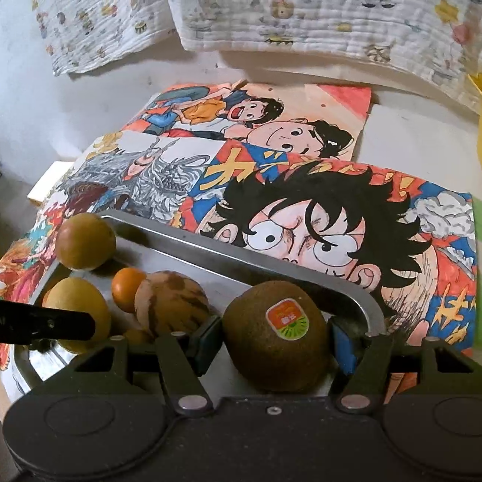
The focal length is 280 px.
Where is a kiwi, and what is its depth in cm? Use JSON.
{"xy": [276, 339], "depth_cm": 11.7}
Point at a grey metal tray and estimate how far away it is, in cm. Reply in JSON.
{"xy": [225, 270], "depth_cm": 20.6}
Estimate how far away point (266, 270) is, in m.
0.193
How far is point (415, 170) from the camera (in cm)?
24.8
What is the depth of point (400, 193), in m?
0.226
